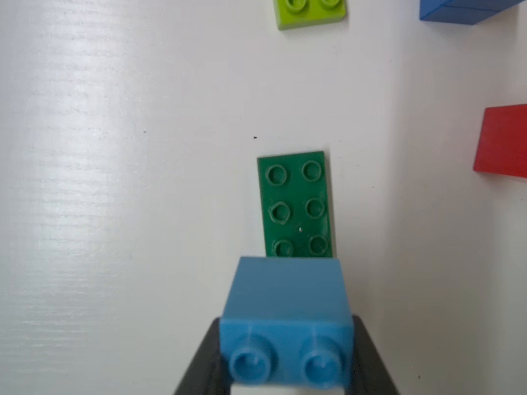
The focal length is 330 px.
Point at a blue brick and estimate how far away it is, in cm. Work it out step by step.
Position in the image: (286, 322)
Edge pixels: (220, 320), (352, 324)
Size in pixels = √((352 - 220)² + (324 - 320)²) = 132 px
True size ≈ 3.1 cm
Distance = focal length × true size / size in pixels = 330 × 3.1 / 132 = 7.8 cm
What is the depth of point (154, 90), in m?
0.151
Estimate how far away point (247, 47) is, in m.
0.156
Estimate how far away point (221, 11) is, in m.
0.153
